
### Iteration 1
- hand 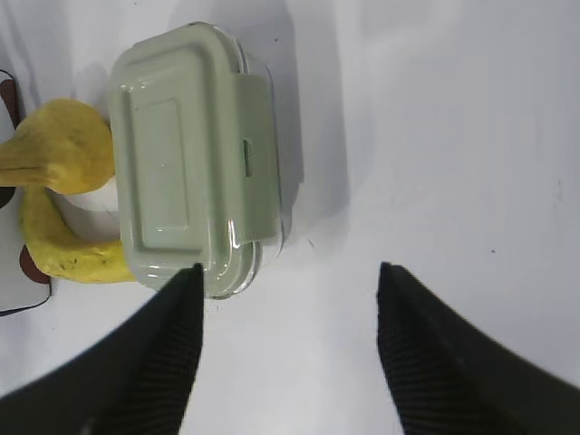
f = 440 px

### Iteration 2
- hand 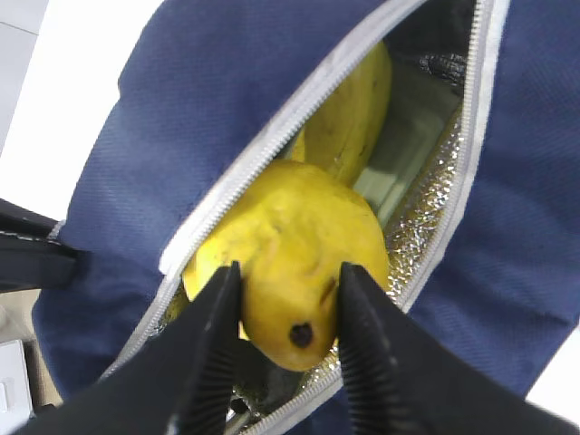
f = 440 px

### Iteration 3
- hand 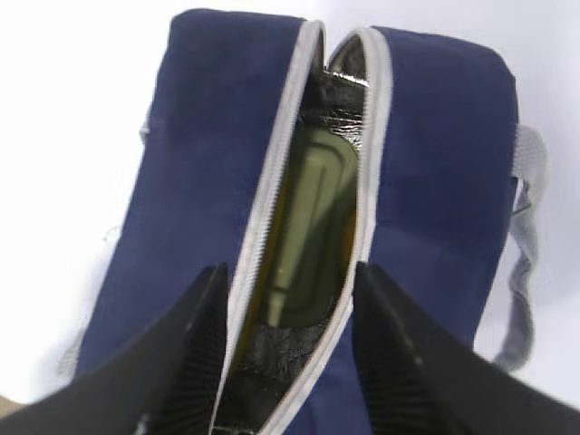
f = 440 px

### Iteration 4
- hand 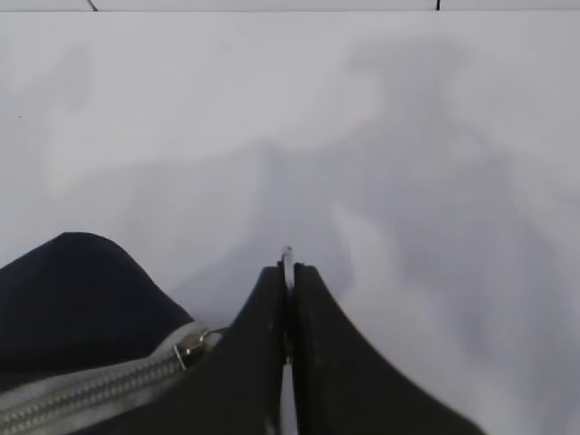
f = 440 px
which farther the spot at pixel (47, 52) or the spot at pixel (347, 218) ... spot at pixel (47, 52)
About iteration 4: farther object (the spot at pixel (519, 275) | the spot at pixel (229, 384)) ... spot at pixel (519, 275)
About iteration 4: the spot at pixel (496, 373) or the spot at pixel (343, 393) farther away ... spot at pixel (496, 373)
